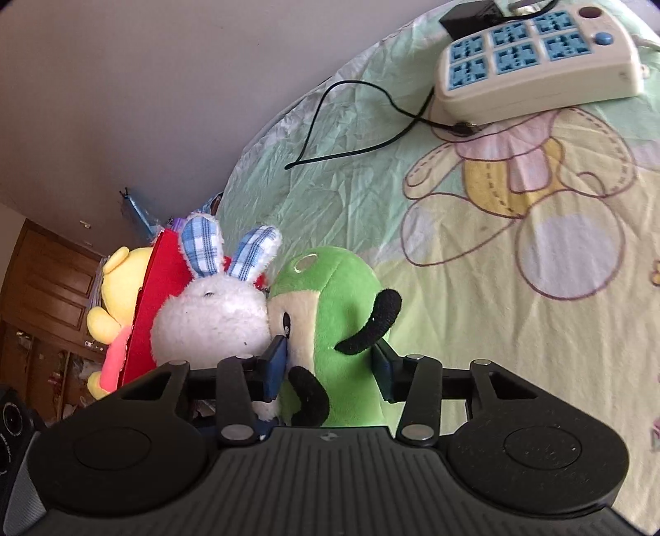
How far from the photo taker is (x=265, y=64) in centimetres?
45.4

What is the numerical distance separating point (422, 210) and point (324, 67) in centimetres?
38.4

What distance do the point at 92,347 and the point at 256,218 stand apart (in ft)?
8.823

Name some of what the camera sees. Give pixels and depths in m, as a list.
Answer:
- yellow plush (124, 280): 0.249 m
- red box (165, 280): 0.267 m
- white plush bunny (210, 322): 0.162 m
- green plush toy (330, 297): 0.137 m

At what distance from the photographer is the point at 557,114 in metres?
0.147

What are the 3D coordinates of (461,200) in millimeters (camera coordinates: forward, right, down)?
(192, 89, -46)

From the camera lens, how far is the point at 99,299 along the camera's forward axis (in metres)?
1.162

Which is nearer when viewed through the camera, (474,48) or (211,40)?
(474,48)

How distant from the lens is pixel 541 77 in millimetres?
133

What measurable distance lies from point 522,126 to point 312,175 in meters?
0.251

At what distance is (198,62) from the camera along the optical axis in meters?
0.455

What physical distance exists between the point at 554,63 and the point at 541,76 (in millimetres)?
14

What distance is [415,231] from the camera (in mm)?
214

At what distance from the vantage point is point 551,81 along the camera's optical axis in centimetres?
13.0

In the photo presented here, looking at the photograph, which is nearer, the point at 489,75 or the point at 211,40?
the point at 489,75

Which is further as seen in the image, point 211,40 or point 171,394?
point 211,40

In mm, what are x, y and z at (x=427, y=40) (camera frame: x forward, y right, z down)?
(285, 118, -276)

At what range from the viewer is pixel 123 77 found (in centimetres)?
47.8
